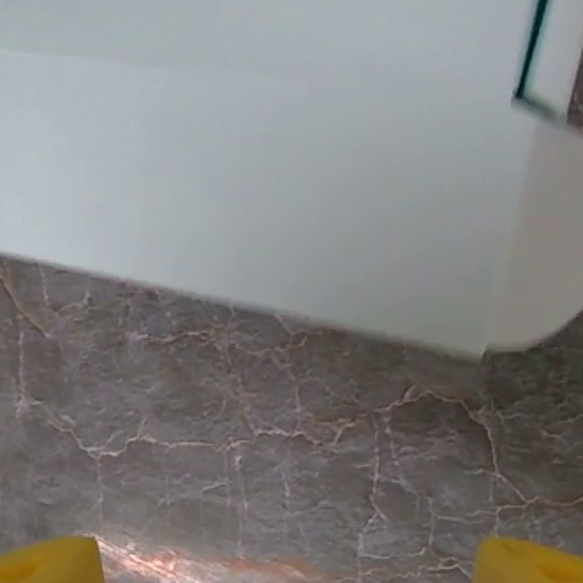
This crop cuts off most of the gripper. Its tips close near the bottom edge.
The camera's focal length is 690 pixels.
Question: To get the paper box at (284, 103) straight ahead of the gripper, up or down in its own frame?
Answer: Up.

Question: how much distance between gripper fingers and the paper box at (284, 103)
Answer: 0.076 meters.

